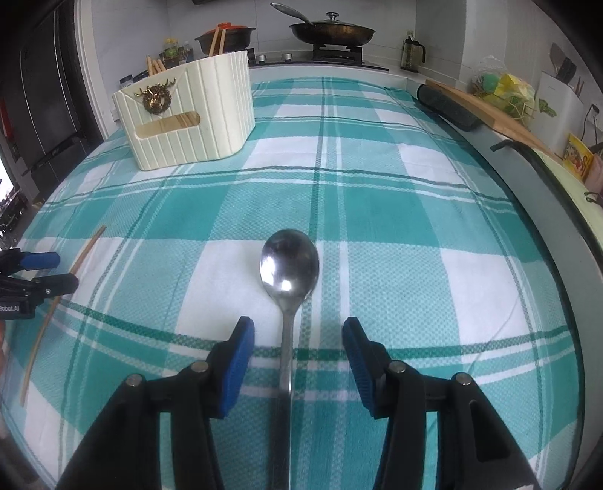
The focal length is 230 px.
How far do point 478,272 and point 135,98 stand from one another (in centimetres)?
37.0

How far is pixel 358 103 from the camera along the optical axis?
1.209ft

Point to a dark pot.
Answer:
(229, 39)

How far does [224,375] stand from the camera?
72 mm

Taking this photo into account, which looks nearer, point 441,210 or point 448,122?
point 441,210

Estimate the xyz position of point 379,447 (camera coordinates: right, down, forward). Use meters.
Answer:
(0.040, 0.091, 0.081)

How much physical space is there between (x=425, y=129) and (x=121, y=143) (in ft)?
1.995

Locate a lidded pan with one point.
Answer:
[332,32]

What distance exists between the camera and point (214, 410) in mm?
62

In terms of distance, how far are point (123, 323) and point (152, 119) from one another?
21.7 centimetres

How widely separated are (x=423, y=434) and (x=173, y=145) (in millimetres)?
309

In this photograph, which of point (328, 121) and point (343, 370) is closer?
point (343, 370)

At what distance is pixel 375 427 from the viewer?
0.287 ft

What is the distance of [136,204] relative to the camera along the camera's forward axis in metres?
0.199

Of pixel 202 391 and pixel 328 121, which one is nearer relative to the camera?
pixel 202 391

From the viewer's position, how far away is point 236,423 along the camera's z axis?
9.2 cm

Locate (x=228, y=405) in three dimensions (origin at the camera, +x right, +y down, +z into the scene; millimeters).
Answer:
(-24, 51, 67)

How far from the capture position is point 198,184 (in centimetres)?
21.0

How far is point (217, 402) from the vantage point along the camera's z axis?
6.4 cm

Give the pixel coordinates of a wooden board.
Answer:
(501,113)

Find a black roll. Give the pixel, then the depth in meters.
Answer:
(448,104), 0.289 meters

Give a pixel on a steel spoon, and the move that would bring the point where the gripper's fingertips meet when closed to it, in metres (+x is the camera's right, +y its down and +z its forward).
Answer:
(289,264), offset (-0.006, -0.034, -0.002)

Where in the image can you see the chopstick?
(43,326)
